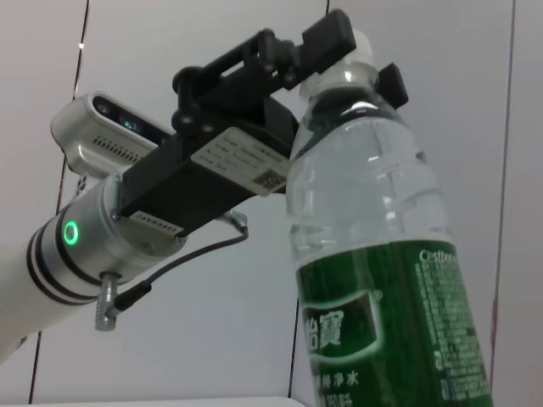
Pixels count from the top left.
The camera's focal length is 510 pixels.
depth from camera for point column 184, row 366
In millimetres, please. 809 mm
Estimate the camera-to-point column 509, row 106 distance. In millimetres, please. 560 mm
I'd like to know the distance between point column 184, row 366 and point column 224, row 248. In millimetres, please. 195 mm
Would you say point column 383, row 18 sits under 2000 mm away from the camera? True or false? True
